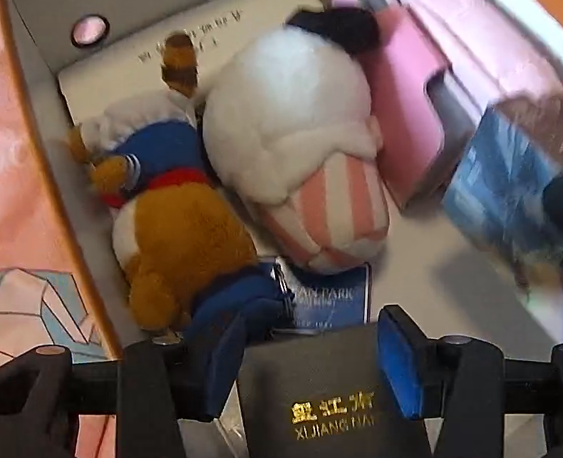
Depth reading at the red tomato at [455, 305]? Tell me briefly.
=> The camera can't see the red tomato from here.
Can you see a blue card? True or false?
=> true
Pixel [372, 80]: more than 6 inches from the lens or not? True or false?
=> true
